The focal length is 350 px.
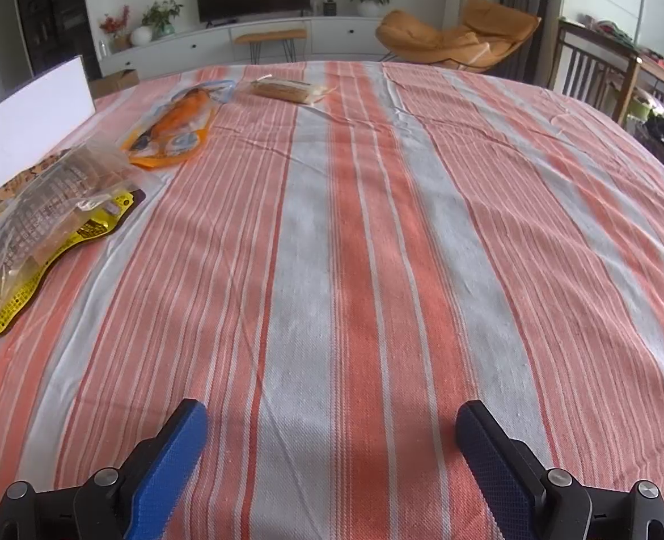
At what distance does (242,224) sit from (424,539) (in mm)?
173

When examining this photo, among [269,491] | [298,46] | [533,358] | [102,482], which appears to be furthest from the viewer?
[298,46]

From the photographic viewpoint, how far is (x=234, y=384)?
0.125 m

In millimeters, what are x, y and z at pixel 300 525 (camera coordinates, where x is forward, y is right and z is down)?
(89, -10, 80)

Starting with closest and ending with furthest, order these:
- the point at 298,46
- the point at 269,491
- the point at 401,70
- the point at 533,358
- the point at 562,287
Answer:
the point at 269,491, the point at 533,358, the point at 562,287, the point at 401,70, the point at 298,46

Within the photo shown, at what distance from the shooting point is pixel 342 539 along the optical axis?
8.6 cm

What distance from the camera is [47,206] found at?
0.502ft

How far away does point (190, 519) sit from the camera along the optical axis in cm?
8.8

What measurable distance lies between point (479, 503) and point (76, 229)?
0.242m

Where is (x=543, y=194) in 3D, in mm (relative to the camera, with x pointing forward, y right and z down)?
(222, 155, -60)

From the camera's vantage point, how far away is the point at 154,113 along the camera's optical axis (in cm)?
34.8

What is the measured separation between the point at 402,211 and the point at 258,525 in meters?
0.171

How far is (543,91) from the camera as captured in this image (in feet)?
1.540

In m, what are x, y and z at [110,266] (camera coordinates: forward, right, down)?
(0.172, -0.126, -0.005)

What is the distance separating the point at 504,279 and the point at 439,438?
0.299 feet

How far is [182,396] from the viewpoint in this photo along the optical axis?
0.121 m

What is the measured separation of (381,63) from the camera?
1.521ft

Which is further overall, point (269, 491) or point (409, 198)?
point (409, 198)

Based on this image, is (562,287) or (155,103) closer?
(562,287)

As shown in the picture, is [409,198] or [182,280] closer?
[182,280]

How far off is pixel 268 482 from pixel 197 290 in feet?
0.312

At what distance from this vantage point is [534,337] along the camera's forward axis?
0.454 ft
